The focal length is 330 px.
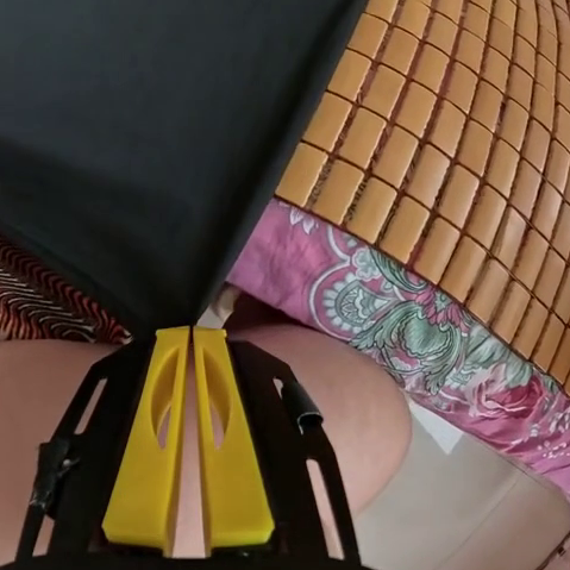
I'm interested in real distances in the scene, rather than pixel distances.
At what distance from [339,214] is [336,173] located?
0.03 meters

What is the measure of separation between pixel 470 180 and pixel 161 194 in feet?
0.78

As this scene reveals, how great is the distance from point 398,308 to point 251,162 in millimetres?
154

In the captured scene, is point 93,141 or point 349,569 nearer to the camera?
point 349,569

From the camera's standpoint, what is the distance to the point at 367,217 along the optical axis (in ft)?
0.83

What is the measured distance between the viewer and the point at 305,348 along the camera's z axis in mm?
260

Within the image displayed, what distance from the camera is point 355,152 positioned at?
25.1 cm

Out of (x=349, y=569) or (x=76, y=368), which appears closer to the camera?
(x=349, y=569)

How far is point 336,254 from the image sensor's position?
0.26 metres

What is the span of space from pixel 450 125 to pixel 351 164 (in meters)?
0.10

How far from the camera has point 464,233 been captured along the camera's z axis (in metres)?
0.26

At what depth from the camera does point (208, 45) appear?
0.670 feet

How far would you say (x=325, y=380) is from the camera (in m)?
0.23

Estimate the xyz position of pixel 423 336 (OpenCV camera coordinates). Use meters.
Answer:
(0.114, 0.038, 0.268)

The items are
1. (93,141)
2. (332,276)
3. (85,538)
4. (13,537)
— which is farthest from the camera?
(332,276)

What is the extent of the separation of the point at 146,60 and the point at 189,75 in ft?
0.11

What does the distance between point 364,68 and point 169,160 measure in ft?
0.58

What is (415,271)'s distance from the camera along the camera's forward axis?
25.5 cm

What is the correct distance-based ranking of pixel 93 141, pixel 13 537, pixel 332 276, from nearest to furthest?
pixel 13 537, pixel 93 141, pixel 332 276

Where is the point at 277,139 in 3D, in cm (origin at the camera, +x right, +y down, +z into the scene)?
(-0.1, -9.7, 21.7)

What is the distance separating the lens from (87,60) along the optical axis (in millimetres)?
187

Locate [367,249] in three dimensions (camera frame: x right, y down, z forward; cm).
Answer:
(6.3, -2.7, 25.8)

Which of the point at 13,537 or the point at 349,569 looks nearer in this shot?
the point at 349,569
